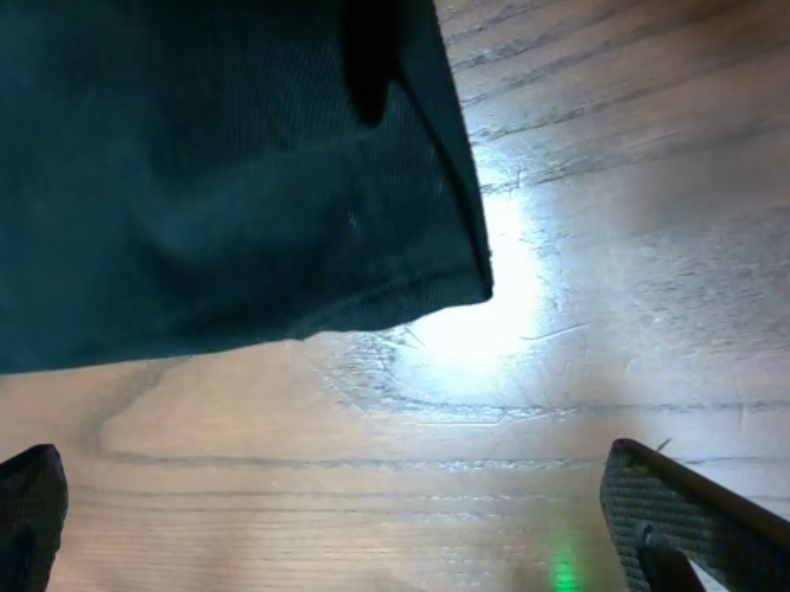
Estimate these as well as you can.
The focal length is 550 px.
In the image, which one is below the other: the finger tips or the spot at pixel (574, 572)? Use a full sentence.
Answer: The spot at pixel (574, 572) appears below the finger tips in the image.
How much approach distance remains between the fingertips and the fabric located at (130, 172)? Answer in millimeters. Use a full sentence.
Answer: The approach-axis offset between the TCP and the fabric located at (130, 172) is 65 millimeters.
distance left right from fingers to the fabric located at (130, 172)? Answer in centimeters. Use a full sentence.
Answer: Lining my fingers up with the fabric located at (130, 172) takes a sideways move of 5.1 centimeters left.
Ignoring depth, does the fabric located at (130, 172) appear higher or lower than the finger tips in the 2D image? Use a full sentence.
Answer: The fabric located at (130, 172) is higher in the 2D image.
